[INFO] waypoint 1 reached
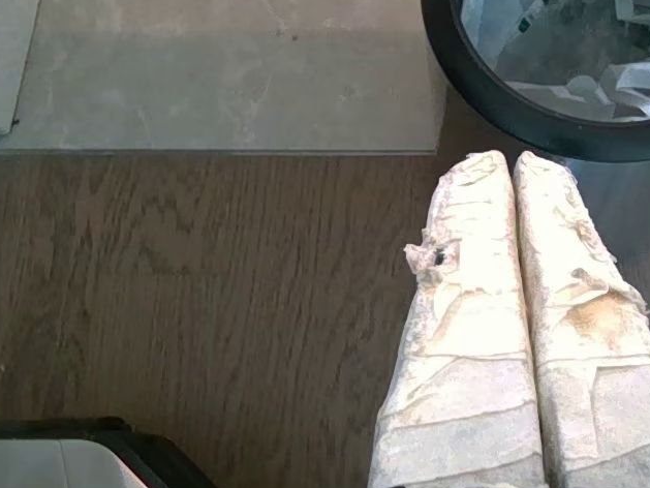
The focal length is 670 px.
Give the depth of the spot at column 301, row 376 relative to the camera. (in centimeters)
That's 69.2 centimetres.

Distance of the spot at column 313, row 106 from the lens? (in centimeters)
I'd say 75.8 centimetres.

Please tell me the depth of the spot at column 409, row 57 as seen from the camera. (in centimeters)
About 74.9 centimetres.

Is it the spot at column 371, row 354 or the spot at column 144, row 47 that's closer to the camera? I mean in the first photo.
The spot at column 371, row 354 sits closer.

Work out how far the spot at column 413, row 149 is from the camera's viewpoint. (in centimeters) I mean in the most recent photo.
72.2 centimetres.

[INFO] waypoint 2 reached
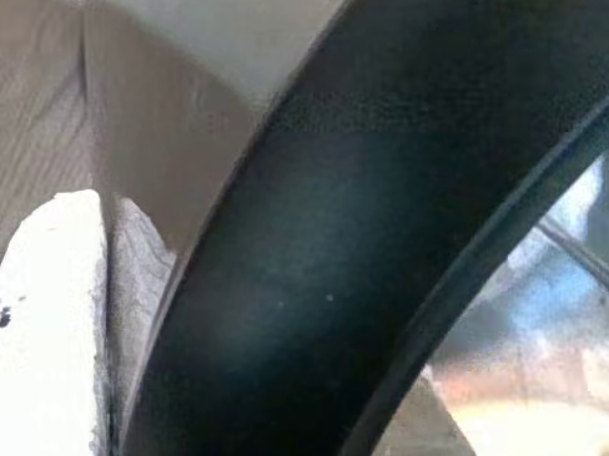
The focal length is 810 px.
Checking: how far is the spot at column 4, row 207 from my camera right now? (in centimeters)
Maybe 72.9 centimetres.

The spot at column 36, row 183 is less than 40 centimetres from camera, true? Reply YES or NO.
NO

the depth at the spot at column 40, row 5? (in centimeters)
Its depth is about 71.5 centimetres.

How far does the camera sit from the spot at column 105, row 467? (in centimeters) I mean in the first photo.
About 43.8 centimetres from the camera.

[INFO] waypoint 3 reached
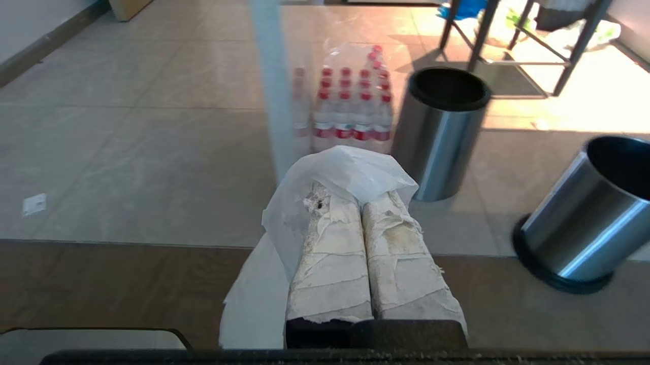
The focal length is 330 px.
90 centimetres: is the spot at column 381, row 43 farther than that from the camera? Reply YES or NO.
YES

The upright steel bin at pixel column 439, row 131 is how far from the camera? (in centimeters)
That's 81.4 centimetres.

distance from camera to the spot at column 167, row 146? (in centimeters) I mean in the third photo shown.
Somewhere near 115.9 centimetres.

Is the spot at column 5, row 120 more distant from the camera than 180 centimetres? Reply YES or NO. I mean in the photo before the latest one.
NO

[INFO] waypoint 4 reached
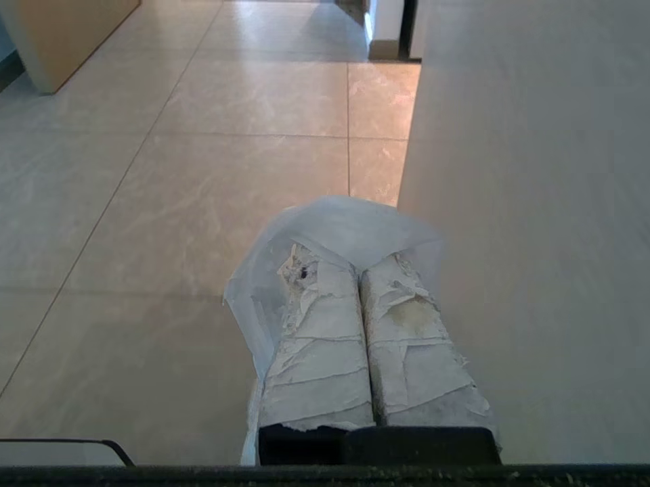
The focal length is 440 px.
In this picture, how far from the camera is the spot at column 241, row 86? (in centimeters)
Roughly 160.4 centimetres.

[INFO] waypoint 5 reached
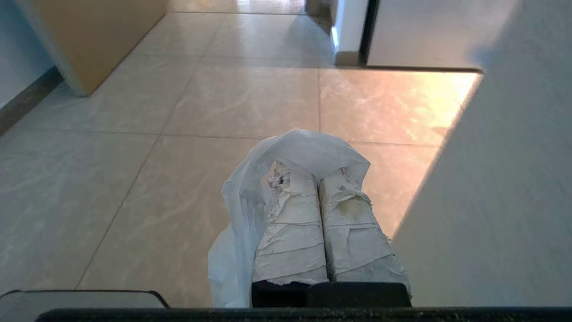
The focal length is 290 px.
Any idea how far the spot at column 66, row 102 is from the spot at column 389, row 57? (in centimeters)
That's roughly 152.0 centimetres.

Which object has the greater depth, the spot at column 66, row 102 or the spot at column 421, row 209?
The spot at column 66, row 102 lies farther out.

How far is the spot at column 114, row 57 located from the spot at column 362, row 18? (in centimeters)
Just about 124.7 centimetres.

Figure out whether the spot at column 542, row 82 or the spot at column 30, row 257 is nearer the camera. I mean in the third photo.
That's the spot at column 30, row 257.

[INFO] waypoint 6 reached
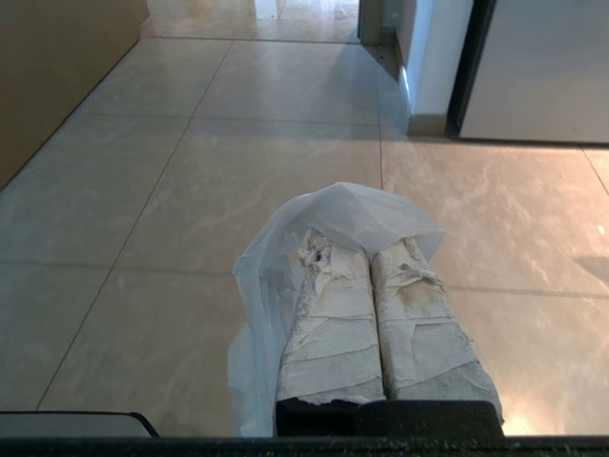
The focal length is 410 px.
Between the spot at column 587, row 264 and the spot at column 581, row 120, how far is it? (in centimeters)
Straight line: 49.9 centimetres.

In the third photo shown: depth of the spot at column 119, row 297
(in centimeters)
Maybe 78.4 centimetres.

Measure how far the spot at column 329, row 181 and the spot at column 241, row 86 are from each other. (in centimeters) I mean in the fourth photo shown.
About 64.3 centimetres apart.

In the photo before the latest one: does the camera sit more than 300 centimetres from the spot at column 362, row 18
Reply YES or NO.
NO

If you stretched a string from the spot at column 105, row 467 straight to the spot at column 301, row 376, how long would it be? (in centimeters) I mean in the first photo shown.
27.5 centimetres or so.

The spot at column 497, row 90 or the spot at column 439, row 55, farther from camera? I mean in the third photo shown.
That would be the spot at column 439, row 55.

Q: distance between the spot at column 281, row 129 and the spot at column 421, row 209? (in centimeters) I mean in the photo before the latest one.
86.1 centimetres

